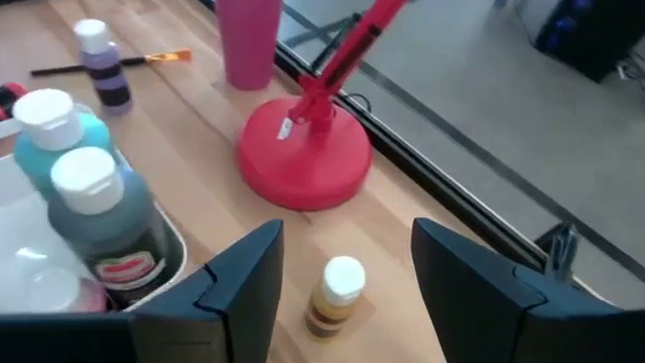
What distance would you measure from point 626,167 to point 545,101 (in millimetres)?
500

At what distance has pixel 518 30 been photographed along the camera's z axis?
2.42 meters

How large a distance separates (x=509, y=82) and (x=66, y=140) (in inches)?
89.05

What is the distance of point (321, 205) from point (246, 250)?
0.29 m

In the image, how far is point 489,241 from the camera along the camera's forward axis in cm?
38.2

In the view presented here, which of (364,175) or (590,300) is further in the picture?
(364,175)

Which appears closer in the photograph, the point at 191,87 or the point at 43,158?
the point at 43,158

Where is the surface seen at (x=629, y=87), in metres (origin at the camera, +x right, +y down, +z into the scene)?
(1.849, -0.567, 2.197)

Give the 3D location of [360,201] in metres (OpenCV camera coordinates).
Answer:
(0.040, 0.021, 0.392)

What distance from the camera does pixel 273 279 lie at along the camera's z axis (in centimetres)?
8.8

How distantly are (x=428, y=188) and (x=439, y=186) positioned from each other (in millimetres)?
15

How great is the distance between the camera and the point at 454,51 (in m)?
2.16

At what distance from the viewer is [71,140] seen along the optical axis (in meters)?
0.20

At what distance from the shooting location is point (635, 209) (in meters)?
1.61

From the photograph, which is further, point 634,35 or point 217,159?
point 634,35

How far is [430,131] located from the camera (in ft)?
5.67

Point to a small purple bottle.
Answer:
(102,66)

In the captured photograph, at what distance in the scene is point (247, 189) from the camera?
38.1 centimetres
